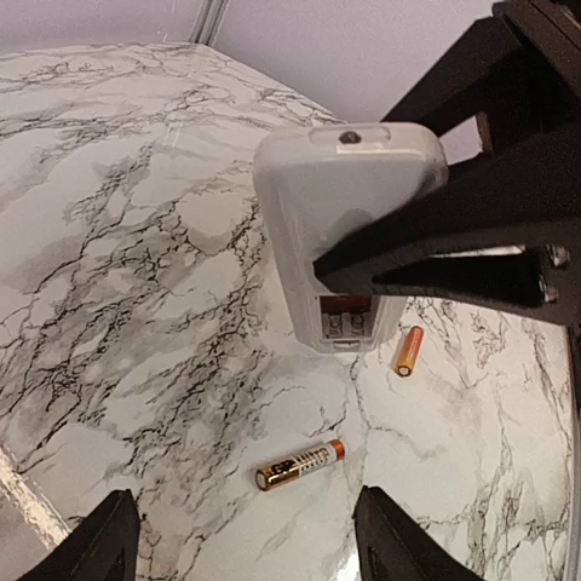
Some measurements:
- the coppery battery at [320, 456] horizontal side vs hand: right
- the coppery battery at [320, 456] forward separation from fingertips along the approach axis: 7 cm
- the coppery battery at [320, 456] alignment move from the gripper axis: 3 cm right; 5 cm down
